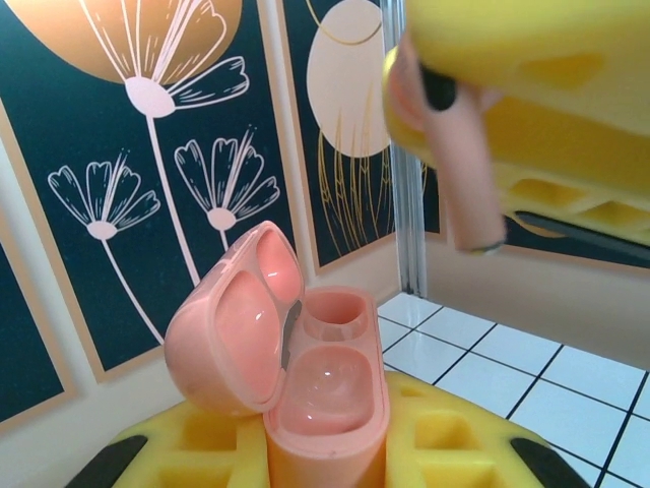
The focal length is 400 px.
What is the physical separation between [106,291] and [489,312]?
63.7 centimetres

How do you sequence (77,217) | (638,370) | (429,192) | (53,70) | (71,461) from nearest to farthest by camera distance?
(53,70), (77,217), (71,461), (638,370), (429,192)

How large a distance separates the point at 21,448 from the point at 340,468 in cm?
53.0

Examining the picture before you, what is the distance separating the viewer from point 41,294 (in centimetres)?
41.9

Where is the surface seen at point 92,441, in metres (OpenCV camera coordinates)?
(-0.277, 0.235, 0.478)

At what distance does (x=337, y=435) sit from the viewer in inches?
2.41

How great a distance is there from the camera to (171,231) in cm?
50.2

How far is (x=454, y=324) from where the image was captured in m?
0.676

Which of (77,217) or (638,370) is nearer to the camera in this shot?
(77,217)

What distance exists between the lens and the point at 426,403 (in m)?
0.072

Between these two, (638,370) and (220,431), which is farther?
(638,370)

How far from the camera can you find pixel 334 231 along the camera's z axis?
2.285ft

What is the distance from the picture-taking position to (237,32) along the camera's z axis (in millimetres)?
514

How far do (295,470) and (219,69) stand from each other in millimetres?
531

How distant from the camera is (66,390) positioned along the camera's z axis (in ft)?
1.476

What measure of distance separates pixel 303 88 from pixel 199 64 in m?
0.165

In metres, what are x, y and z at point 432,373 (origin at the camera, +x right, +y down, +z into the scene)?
(0.155, 0.180, 0.568)

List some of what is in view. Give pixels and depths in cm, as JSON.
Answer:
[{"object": "coral-pink charging case", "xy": [330, 391], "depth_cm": 6.9}, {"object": "lid", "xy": [229, 320], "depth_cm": 6.6}]
